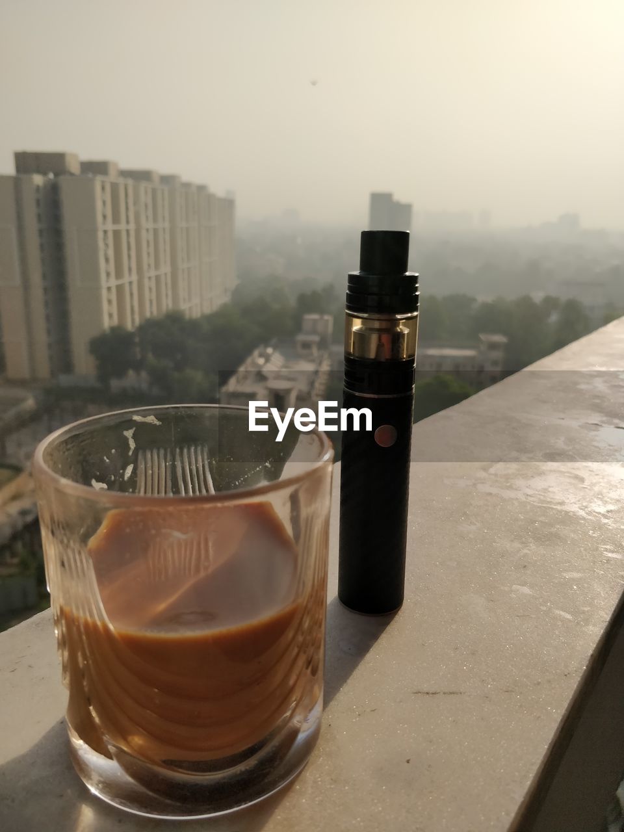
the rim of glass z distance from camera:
0.199 m
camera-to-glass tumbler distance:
0.212 m
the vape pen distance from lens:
0.298 m
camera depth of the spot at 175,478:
0.258 m
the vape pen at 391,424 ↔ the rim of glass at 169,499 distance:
0.117 m
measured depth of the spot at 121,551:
0.211 m
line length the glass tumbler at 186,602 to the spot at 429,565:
0.170 m
